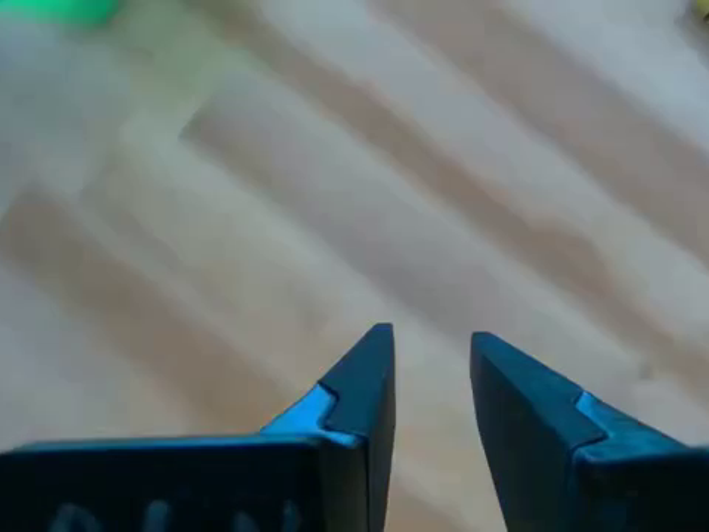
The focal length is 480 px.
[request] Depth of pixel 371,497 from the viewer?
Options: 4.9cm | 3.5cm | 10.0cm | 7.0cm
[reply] 7.0cm
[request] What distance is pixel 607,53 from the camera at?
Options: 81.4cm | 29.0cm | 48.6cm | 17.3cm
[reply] 17.3cm
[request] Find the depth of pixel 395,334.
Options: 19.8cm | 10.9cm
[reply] 19.8cm
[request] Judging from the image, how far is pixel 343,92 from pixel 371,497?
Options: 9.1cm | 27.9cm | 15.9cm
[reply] 15.9cm
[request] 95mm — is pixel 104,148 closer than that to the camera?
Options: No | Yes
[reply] No
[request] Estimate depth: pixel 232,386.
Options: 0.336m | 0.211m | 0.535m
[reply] 0.211m
